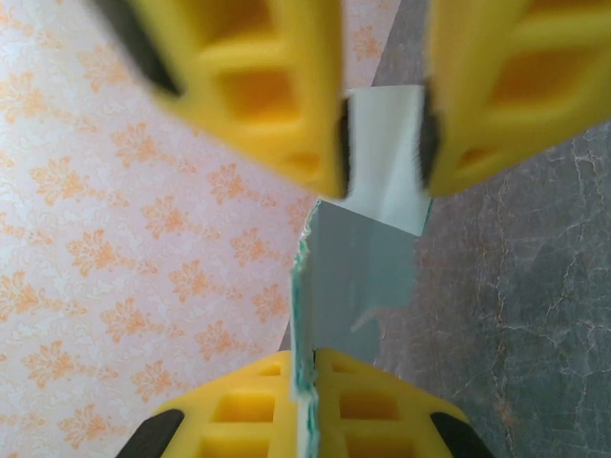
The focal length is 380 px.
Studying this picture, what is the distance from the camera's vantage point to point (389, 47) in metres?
0.58

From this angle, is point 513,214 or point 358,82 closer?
point 513,214

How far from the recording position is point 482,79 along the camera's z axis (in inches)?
1.77

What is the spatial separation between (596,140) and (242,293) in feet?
1.43

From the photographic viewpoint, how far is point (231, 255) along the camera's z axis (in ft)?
1.75

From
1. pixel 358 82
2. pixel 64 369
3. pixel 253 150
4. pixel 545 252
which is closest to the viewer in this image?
pixel 253 150

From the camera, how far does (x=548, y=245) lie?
11.01 inches

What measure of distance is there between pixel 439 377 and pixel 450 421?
0.29 metres

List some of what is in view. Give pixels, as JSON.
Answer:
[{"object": "card", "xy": [357, 267]}]

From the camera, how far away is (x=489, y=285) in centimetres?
31.0

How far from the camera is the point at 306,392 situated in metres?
0.07

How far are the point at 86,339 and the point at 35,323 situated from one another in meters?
0.06

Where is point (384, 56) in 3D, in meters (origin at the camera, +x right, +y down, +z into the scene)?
(0.131, -0.273, 0.589)

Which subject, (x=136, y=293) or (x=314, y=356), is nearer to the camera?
(x=314, y=356)

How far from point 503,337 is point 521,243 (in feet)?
0.25

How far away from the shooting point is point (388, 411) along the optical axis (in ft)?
0.22

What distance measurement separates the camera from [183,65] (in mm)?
47

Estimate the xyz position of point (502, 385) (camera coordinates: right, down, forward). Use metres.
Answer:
(0.149, 0.114, 0.274)
